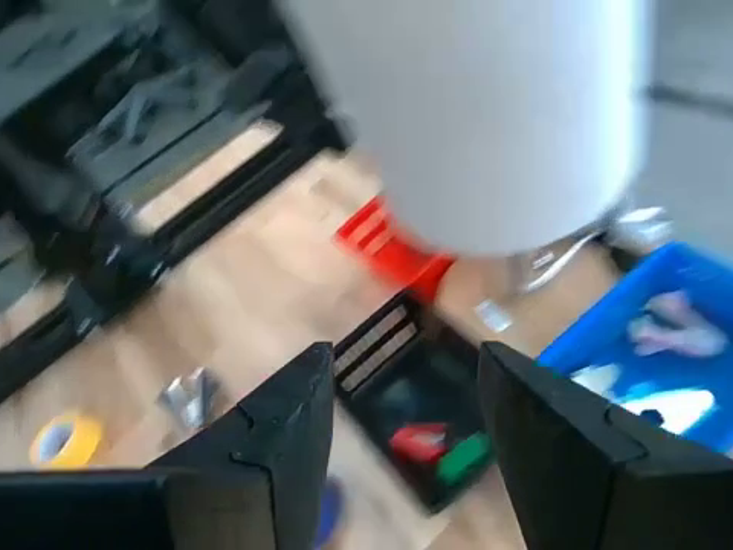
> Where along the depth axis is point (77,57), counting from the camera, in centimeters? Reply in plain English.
From the lens, point (77,57) is about 94.0 cm away.
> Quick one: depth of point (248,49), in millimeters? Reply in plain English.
Looking through the camera, point (248,49) is about 335 mm away.
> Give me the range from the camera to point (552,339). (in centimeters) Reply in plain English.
Point (552,339) is at a depth of 37.2 cm.
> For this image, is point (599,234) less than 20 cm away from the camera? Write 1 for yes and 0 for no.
0
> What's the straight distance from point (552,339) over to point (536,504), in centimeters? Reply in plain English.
The direct distance between point (552,339) and point (536,504) works out to 31.4 cm.
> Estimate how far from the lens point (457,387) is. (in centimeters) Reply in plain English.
The camera is separated from point (457,387) by 40.4 cm.
